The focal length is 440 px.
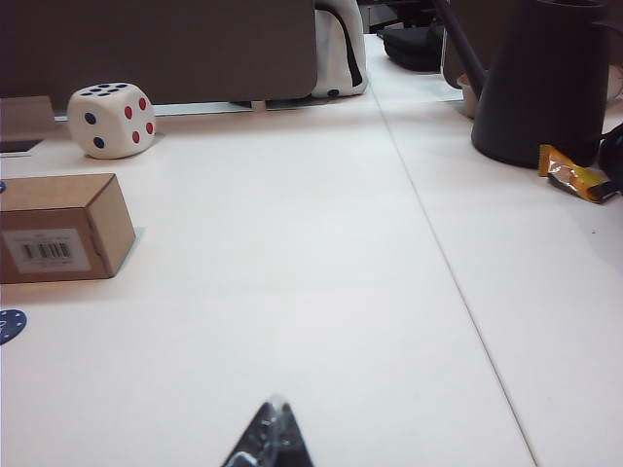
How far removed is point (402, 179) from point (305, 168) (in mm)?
120

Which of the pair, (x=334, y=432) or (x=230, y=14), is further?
(x=230, y=14)

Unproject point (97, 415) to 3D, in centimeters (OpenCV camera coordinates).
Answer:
(-12.7, 10.7, 25.8)

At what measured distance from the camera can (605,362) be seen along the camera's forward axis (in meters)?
0.275

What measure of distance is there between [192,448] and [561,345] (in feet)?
0.767

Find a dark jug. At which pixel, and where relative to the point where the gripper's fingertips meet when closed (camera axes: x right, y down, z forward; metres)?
[543,77], offset (0.256, -0.206, 0.390)

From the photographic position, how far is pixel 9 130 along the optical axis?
714mm

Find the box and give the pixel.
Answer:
(60, 226)

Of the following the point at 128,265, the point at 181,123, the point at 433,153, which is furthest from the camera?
the point at 181,123

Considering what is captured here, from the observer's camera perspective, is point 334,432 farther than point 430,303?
No

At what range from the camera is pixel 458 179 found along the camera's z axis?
1.647 ft

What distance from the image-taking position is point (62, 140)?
0.671m

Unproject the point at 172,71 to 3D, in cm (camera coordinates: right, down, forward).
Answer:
(-22.9, -25.6, 70.7)

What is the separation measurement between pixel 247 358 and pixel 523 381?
17.0 cm

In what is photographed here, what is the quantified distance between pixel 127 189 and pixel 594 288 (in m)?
0.474

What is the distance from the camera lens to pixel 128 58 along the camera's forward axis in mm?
694

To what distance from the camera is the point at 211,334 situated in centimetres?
30.9

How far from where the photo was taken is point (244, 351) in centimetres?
29.5

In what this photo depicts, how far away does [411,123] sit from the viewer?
666 mm

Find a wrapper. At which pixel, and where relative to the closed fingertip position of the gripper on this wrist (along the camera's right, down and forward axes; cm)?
[574, 176], offset (28.0, -9.6, 37.3)

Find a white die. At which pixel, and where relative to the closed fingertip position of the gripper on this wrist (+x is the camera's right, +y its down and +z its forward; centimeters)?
(110, 119), offset (-25.3, -18.0, 46.8)
